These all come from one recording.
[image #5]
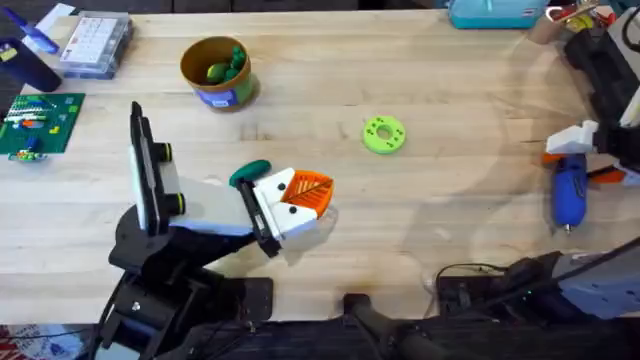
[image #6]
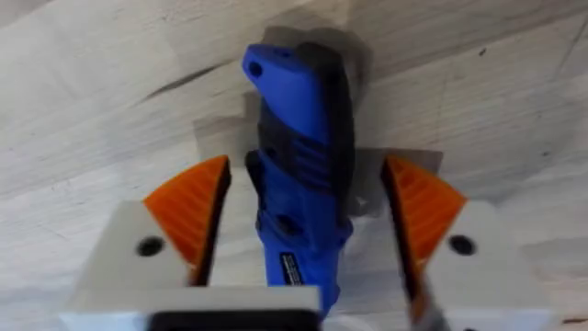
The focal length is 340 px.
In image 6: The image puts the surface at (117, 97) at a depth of 20 centimetres.
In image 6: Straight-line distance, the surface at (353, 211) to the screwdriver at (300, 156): 10 centimetres.
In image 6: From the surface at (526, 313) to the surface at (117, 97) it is 21 centimetres.
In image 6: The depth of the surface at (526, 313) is 9 centimetres.
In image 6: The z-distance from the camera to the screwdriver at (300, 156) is 14 centimetres.
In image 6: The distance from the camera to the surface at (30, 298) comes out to 35 centimetres.
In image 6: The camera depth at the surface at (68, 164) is 23 centimetres.
